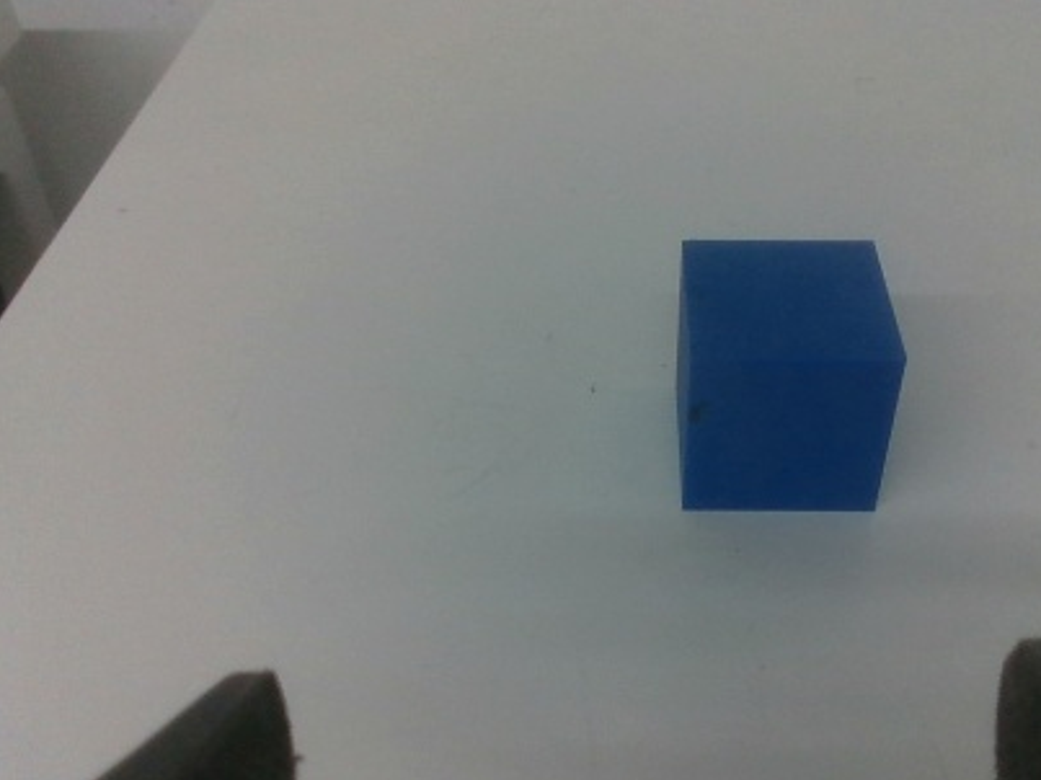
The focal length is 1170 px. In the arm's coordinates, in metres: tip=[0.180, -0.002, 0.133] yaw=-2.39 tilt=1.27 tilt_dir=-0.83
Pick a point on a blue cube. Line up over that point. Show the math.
Blue cube: at (789, 373)
Going straight down, the gripper lands: below the picture
Error right in the picture ≈ 0.034 m
Error up in the picture ≈ 0.135 m
Picture right, in the arm's axes = (cos(yaw), sin(yaw)) = (cos(-2.39), sin(-2.39)) = (-0.731, -0.683)
Picture up, in the arm's axes = (-sin(yaw), cos(yaw)) = (0.683, -0.731)
Move = error right · picture right + error up · picture up = 0.034 · (-0.731, -0.683) + 0.135 · (0.683, -0.731) = (0.067, -0.122) m
Target = tip + move = (0.180, -0.002) + (0.067, -0.122) = (0.247, -0.124) m
Length of the move = √(0.067² + (-0.122)²) = 0.139 m
Lined up already (within 0.02 m)? 0.139 ≥ 0.02, so no
